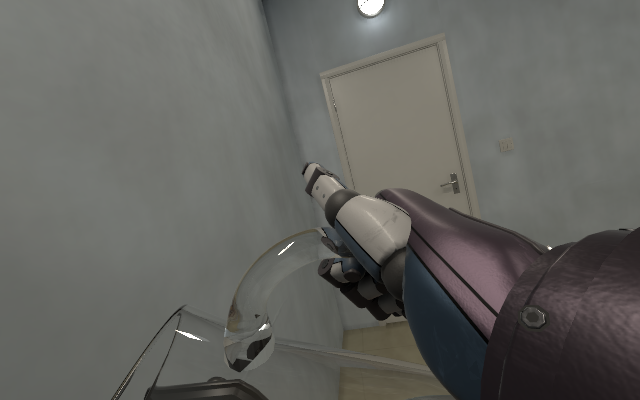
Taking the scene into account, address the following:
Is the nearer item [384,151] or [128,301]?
[128,301]

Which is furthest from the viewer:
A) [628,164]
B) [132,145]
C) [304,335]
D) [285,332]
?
[628,164]

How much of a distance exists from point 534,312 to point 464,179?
6.621 feet

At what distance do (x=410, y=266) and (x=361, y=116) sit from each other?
1903 mm

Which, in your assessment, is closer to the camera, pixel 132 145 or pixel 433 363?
pixel 433 363

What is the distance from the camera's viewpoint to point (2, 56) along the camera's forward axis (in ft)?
1.023

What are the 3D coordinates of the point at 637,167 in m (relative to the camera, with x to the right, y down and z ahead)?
(2.092, -0.214, 1.599)

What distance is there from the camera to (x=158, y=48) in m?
0.602

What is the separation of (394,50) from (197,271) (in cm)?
188.9

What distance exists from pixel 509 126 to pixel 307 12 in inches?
65.68

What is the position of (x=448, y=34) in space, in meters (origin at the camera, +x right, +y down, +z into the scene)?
(0.891, -1.147, 1.681)

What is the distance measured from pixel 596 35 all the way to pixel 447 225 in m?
2.522

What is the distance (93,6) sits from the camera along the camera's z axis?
45.4cm

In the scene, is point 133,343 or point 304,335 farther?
point 304,335

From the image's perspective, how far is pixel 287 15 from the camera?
182.8 centimetres

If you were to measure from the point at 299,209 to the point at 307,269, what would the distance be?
1.225ft

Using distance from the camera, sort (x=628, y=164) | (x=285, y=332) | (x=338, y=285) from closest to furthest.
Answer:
(x=338, y=285)
(x=285, y=332)
(x=628, y=164)

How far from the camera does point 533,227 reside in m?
1.730

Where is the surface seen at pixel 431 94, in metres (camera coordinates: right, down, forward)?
(0.801, -0.758, 1.743)

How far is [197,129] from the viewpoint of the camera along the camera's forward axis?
2.242 feet

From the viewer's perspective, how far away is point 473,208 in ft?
5.805

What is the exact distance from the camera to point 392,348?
66.93 inches

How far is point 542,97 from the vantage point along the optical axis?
1637 millimetres
